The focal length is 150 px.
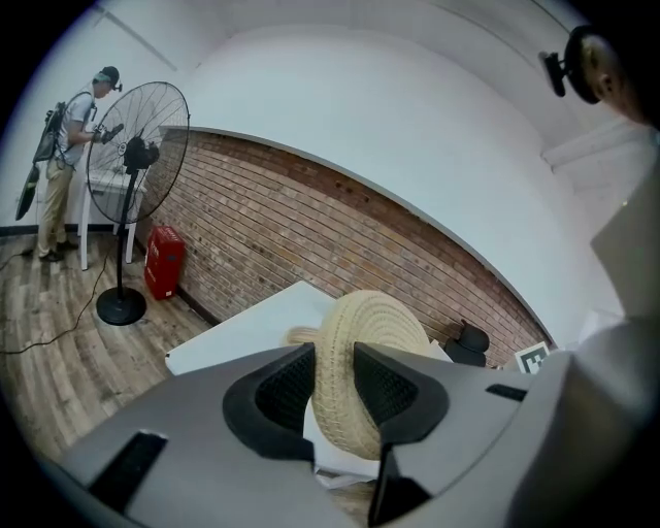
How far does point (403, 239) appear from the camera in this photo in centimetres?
87.9

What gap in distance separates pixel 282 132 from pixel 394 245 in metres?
0.972

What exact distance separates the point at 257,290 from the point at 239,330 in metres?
0.696

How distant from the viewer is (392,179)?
72.8cm

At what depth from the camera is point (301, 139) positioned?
0.747 m

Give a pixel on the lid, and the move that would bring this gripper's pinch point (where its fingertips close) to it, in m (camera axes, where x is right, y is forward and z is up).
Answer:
(338, 383), offset (-0.003, -0.015, -0.030)

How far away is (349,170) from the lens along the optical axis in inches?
29.52

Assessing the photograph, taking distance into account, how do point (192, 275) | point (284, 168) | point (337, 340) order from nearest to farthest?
1. point (337, 340)
2. point (284, 168)
3. point (192, 275)

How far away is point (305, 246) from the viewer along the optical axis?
94.0 centimetres

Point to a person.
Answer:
(72, 156)

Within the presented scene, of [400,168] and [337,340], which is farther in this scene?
[400,168]

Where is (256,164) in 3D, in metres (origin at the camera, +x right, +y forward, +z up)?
(-0.523, 0.912, 0.699)

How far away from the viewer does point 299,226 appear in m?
0.931

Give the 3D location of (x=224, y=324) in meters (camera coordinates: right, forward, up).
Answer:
(-0.284, 0.350, -0.158)

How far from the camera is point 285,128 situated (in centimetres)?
74.4

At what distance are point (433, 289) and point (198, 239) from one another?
1.760 m

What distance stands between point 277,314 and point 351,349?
0.482 m

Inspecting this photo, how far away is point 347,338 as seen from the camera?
0.107 metres

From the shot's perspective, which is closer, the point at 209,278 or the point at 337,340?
the point at 337,340
